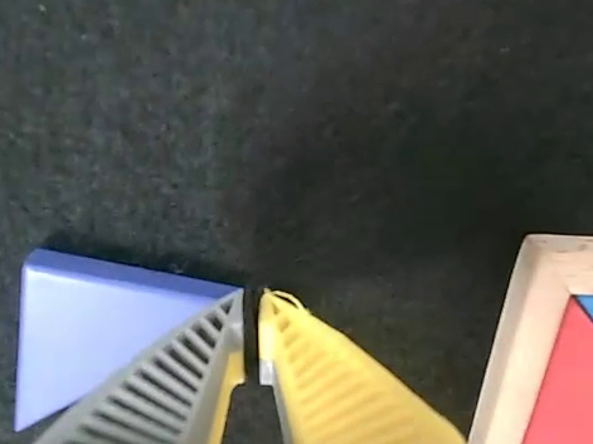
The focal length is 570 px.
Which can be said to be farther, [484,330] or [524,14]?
[484,330]

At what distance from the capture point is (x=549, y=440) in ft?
0.470

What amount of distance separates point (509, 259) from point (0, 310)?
11.6cm

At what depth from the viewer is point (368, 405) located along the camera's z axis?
9.3 cm

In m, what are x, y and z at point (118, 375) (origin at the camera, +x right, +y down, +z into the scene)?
(-0.030, 0.026, 0.096)

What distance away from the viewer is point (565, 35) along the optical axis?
0.110 m

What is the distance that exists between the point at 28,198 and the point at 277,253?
0.177 ft

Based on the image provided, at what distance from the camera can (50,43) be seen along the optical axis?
107 millimetres

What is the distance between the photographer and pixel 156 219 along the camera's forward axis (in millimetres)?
122

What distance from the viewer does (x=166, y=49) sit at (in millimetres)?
108

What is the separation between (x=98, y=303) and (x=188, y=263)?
21mm

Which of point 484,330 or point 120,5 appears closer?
point 120,5

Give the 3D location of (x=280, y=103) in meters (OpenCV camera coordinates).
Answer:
(-0.003, -0.023, 0.112)

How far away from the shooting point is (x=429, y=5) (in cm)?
10.6

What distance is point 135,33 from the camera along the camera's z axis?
107mm

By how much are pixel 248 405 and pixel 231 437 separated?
0.012m
